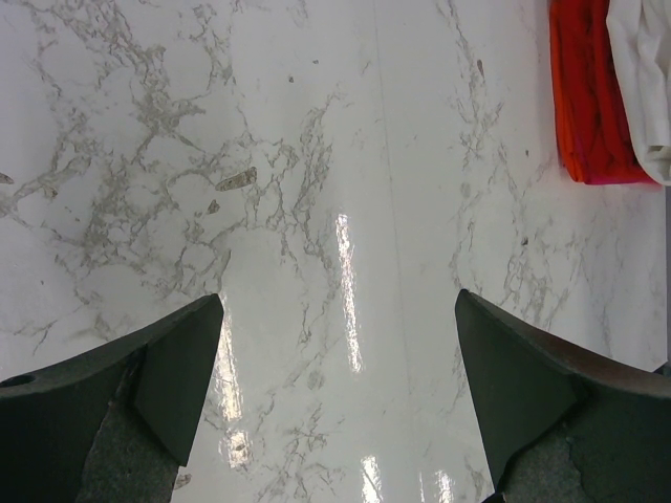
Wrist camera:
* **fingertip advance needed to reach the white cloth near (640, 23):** 28 cm.
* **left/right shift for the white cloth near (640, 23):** 25 cm to the right.
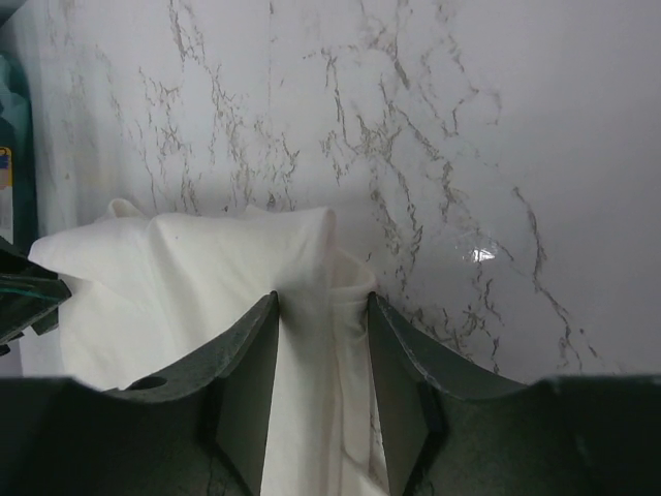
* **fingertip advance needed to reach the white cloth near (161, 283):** 3 cm.
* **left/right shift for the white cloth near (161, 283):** 7 cm to the left.
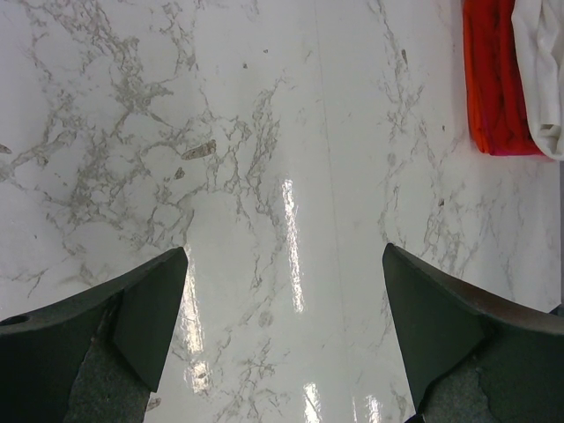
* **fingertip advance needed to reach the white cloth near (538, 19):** 28 cm.
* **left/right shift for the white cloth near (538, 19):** 25 cm to the right.
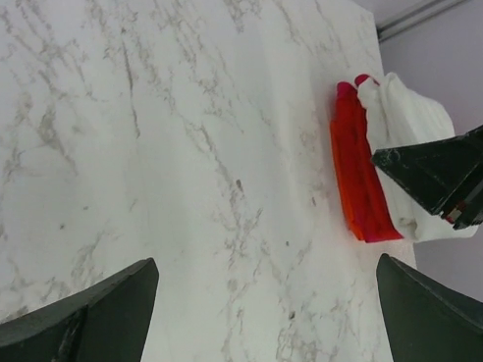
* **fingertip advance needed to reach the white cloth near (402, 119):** 32 cm.
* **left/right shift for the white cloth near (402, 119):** 17 cm to the right.
